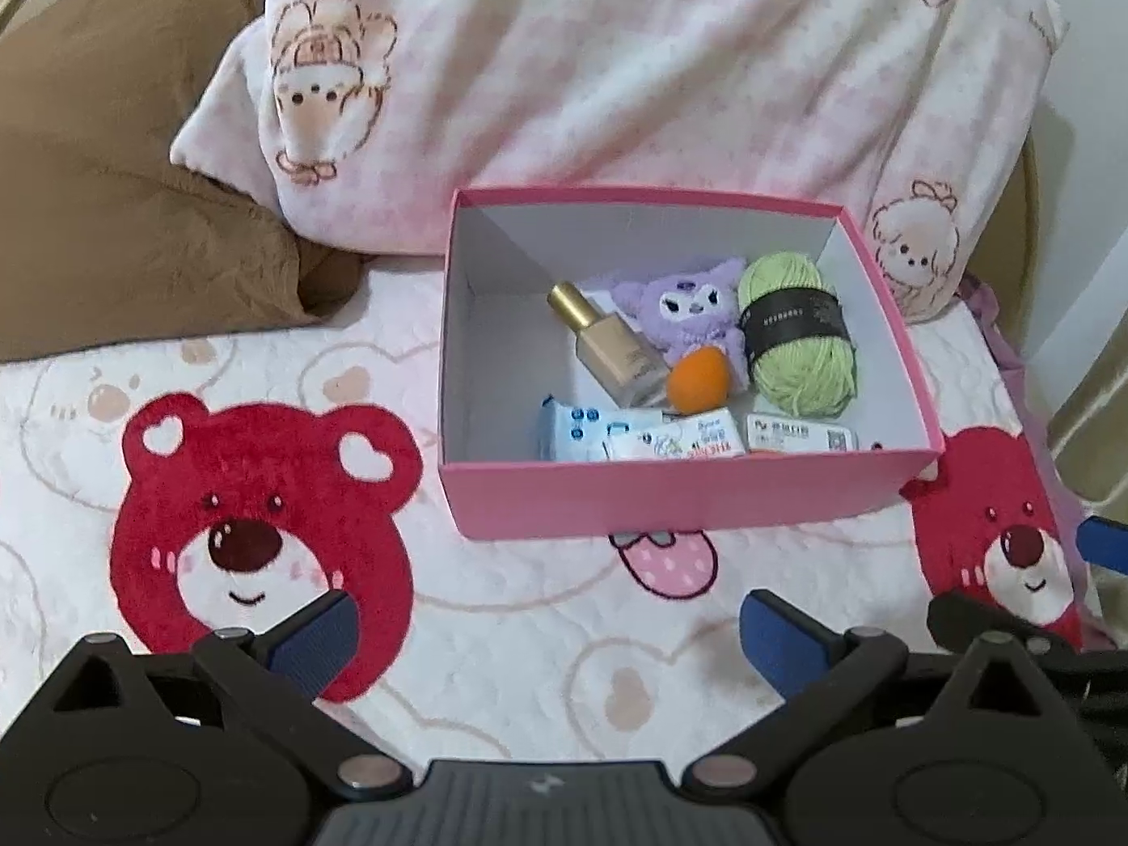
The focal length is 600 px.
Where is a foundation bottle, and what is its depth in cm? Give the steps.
Position in the image: (606, 344)
Edges: (582, 362), (626, 323)
Size in pixels = √((626 - 582)² + (362 - 323)²) = 59 px
Actual size ≈ 4.2 cm
Depth = focal length · actual size / size in pixels = 600 · 4.2 / 59 = 42.7 cm
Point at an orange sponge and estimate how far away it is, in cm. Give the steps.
Position in the image: (696, 378)
Edges: (692, 351), (704, 412)
Size in pixels = √((704 - 692)² + (412 - 351)²) = 62 px
Actual size ≈ 4.2 cm
Depth = focal length · actual size / size in pixels = 600 · 4.2 / 62 = 40.6 cm
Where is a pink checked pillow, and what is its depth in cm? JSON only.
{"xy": [618, 78], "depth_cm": 33.8}
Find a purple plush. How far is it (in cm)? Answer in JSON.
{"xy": [687, 307], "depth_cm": 41.5}
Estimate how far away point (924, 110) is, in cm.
32.7
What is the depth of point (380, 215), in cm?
39.5
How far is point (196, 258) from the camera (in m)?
0.387
